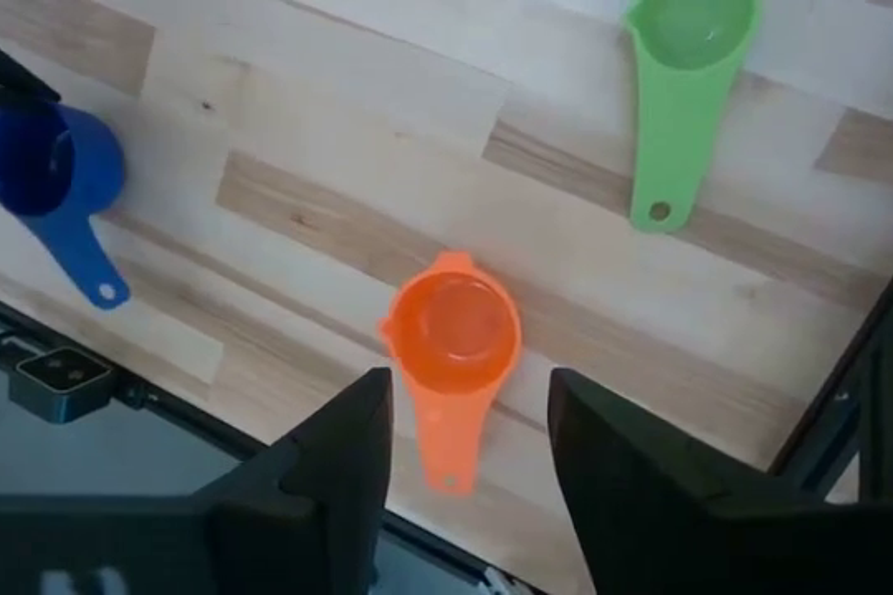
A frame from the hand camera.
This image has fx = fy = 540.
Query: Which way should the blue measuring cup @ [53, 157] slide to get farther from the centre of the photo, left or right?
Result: left
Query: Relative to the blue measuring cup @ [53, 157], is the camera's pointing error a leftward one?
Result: no
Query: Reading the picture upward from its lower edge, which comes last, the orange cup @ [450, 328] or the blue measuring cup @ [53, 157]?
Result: the blue measuring cup
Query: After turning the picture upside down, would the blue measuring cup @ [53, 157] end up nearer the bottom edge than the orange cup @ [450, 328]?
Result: yes
